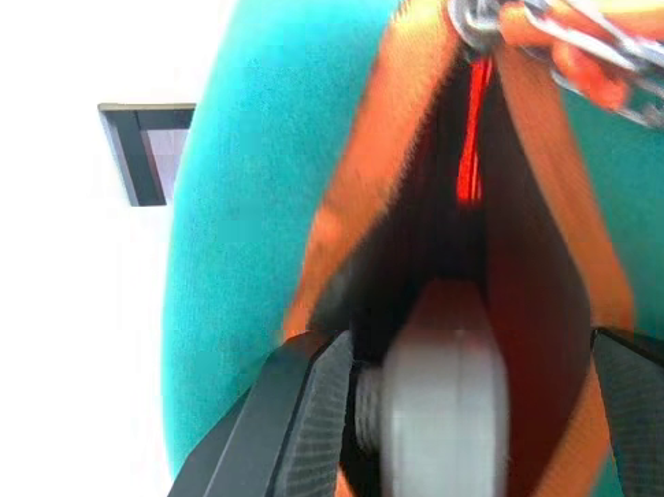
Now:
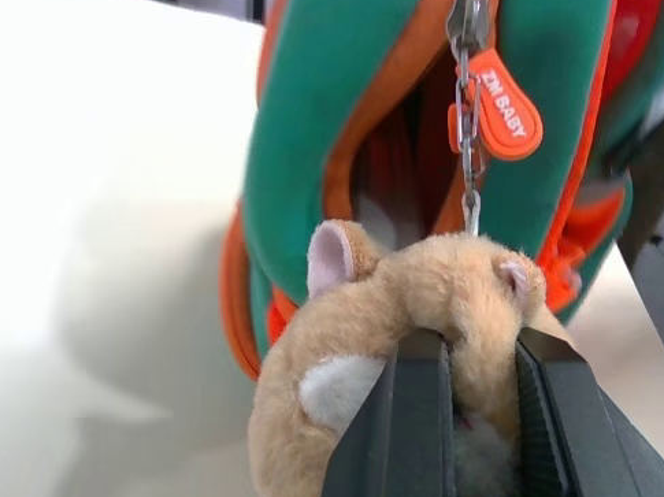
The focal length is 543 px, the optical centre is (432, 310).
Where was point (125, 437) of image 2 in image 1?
out of view
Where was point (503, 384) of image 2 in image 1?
moved
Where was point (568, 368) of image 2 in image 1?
on the gripper
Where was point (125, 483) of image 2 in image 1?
out of view
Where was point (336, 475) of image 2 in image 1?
on the gripper
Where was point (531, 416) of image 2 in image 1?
on the gripper
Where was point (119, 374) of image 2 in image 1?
out of view
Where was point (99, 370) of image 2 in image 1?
out of view
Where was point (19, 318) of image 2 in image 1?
out of view
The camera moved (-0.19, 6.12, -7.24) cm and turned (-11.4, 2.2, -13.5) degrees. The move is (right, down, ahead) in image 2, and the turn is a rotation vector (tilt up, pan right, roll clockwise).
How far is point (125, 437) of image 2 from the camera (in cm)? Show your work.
Match in image 1: out of view, so can't triangulate
Depth ≈ 21.7 cm
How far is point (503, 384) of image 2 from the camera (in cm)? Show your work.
Match in image 1: it moved, so can't triangulate
Depth ≈ 8.6 cm
